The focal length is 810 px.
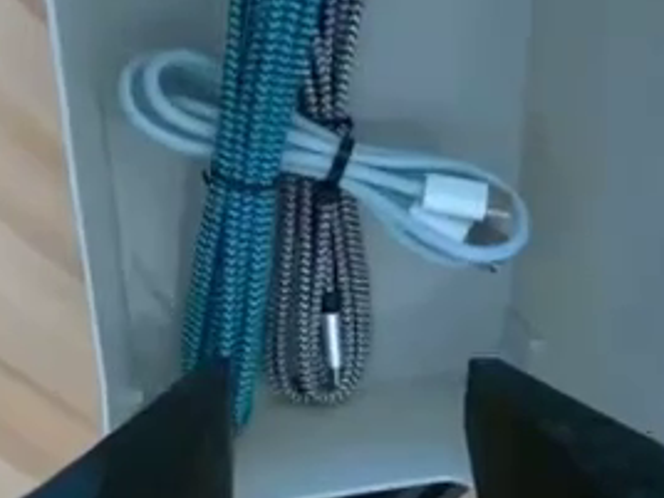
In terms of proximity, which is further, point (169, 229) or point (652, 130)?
point (169, 229)

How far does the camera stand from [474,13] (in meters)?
0.242

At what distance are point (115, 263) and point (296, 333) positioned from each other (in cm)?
5.6

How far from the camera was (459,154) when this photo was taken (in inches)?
10.02

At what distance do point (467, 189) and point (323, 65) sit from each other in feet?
0.164

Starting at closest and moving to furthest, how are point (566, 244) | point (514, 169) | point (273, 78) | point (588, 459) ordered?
point (588, 459) → point (273, 78) → point (566, 244) → point (514, 169)

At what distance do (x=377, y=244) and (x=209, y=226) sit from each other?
0.223 feet

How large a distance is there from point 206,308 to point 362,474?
65 mm

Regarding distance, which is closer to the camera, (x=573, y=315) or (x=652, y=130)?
(x=652, y=130)

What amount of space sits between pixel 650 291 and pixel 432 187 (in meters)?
0.060

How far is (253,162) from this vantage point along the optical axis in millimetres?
200

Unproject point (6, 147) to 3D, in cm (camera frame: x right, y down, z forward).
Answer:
(-9.2, -2.9, 22.1)

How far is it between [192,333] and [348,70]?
8.9 cm

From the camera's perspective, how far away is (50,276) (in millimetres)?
236

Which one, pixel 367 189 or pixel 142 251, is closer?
pixel 367 189

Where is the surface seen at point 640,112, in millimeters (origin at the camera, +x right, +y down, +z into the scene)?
(74, -33, 199)

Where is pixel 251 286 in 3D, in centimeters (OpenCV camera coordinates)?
(-2.2, 1.0, 21.1)

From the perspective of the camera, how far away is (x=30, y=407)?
9.73 inches

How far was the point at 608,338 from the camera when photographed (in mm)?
221

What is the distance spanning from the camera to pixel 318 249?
0.231 m

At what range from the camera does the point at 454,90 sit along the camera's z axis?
24.8 cm

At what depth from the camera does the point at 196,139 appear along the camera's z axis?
0.681 ft

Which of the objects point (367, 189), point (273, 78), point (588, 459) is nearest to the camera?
point (588, 459)
